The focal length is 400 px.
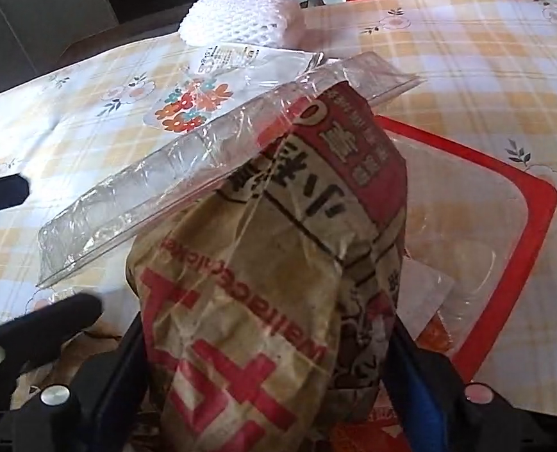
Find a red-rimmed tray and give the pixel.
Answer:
(529,205)

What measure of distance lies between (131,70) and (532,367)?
0.44 meters

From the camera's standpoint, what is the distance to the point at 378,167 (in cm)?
10.0

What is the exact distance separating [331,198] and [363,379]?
46 mm

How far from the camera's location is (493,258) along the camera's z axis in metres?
0.18

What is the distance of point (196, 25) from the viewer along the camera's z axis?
1.136ft

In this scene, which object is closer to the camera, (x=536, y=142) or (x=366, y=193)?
(x=366, y=193)

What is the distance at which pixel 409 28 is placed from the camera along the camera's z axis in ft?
1.07

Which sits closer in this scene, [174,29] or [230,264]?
[230,264]

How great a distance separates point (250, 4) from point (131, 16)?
181.7 centimetres

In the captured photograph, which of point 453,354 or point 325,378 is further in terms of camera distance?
point 453,354

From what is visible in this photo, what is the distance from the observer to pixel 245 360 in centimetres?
8.0

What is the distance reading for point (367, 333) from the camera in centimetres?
9.0

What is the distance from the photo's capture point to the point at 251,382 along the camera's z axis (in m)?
0.08

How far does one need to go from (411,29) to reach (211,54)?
0.619ft

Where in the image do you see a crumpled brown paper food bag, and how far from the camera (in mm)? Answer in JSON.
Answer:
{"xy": [253, 321], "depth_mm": 82}

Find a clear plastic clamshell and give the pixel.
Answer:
(202,173)

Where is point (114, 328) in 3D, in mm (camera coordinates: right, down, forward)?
(-89, 57, 198)

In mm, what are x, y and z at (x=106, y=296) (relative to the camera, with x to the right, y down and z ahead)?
(-100, 41, 212)

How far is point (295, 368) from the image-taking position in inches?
3.07
